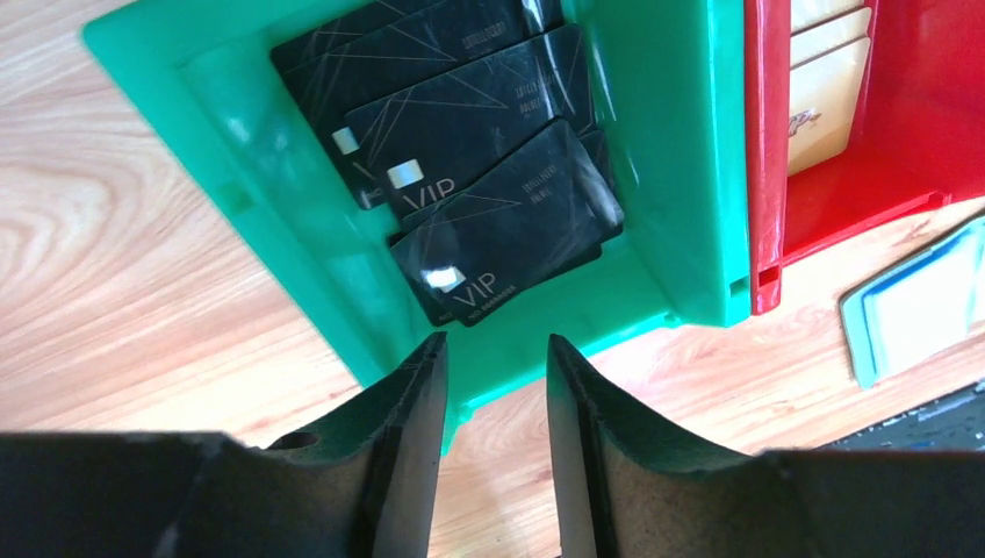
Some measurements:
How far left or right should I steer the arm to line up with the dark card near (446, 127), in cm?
left 2 centimeters
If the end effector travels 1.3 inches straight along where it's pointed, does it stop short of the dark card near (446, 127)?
yes
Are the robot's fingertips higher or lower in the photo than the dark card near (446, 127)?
lower
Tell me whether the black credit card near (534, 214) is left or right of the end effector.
right
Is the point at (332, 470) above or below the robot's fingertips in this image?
below
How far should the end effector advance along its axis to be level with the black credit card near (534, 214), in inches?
approximately 3 inches
